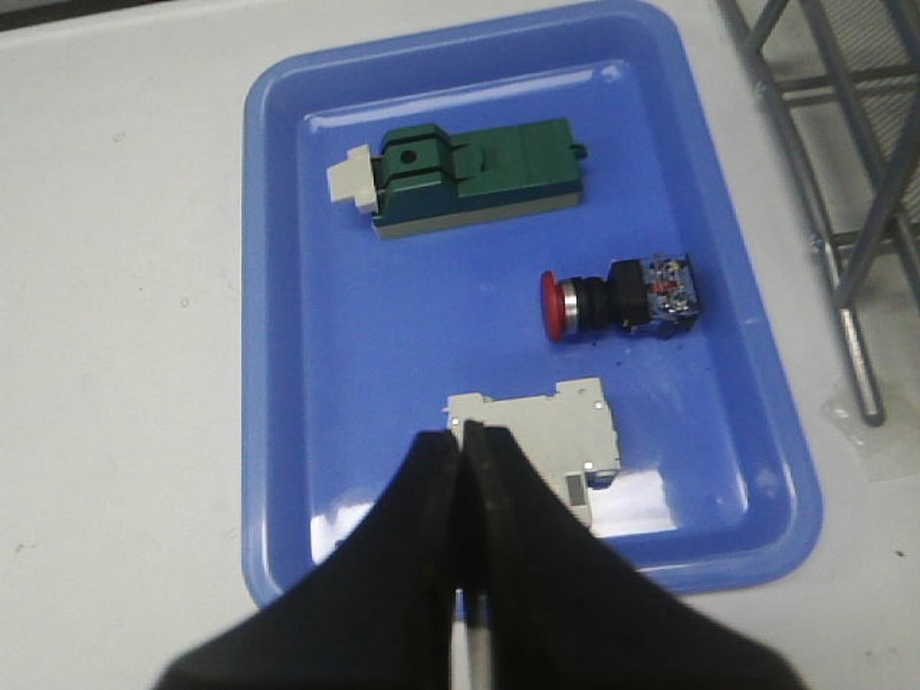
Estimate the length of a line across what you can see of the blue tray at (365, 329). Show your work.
True size ≈ 26.3 cm
Edge pixels: (245, 307), (758, 293)
Size in pixels = sqrt((758 - 245)^2 + (307 - 293)^2) = 513 px
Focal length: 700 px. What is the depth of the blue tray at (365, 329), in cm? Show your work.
Depth = focal length * true size / size in pixels = 700 * 26.3 / 513 = 35.9 cm
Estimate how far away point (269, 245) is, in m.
0.396
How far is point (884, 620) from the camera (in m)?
0.310
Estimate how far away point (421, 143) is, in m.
0.380
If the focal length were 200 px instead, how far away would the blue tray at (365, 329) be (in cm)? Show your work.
Depth = focal length * true size / size in pixels = 200 * 26.3 / 513 = 10.3 cm
